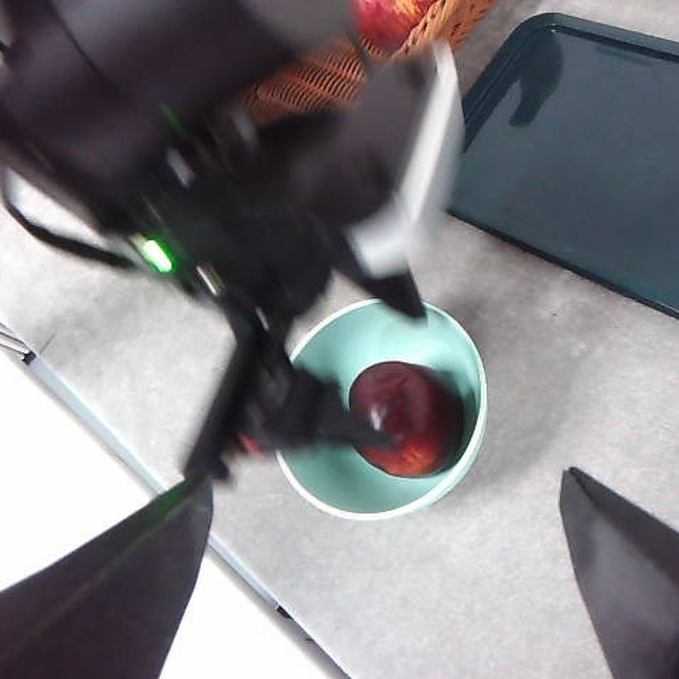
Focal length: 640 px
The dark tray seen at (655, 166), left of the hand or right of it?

right

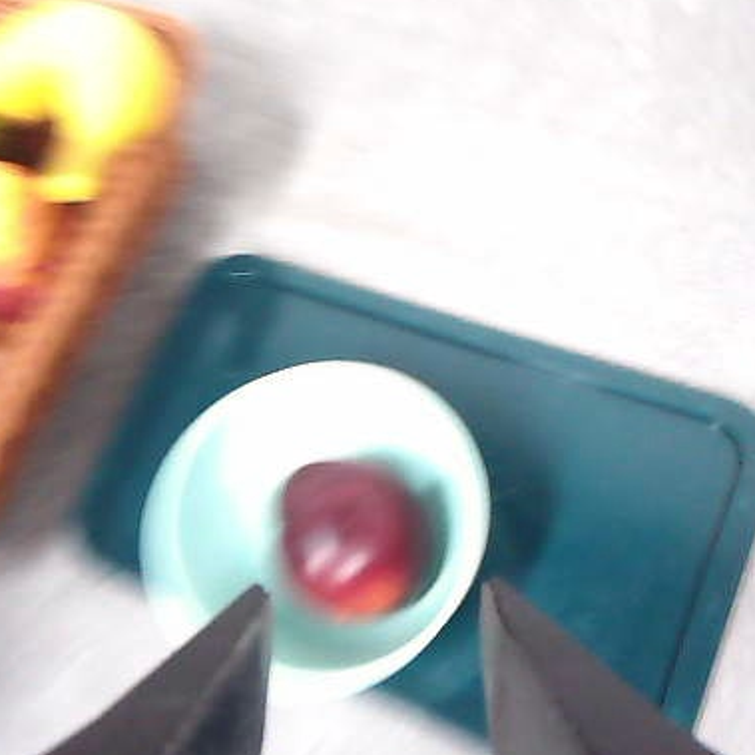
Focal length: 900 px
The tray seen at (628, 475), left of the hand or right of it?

right

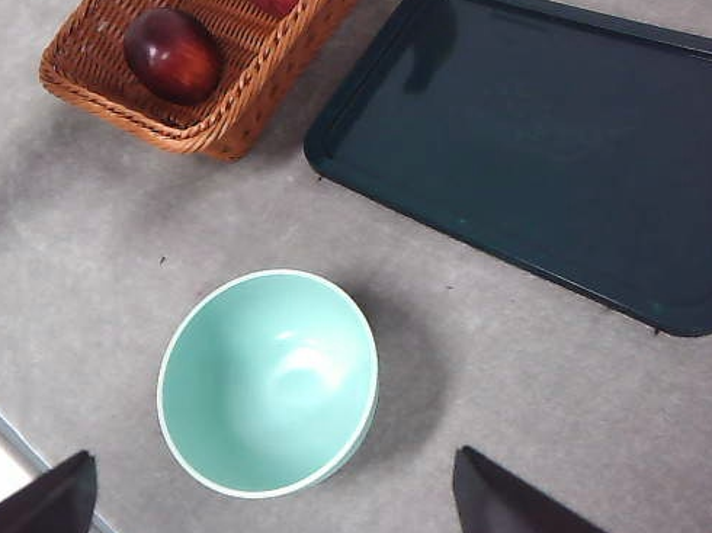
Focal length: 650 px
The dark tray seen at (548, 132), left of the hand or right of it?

right

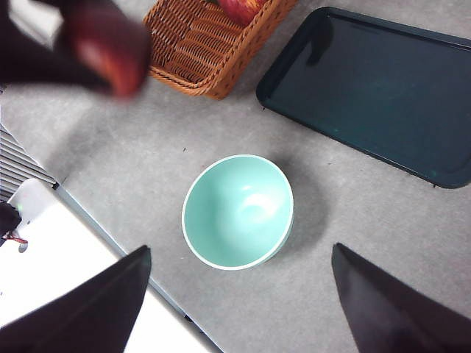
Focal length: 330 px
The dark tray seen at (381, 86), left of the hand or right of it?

right

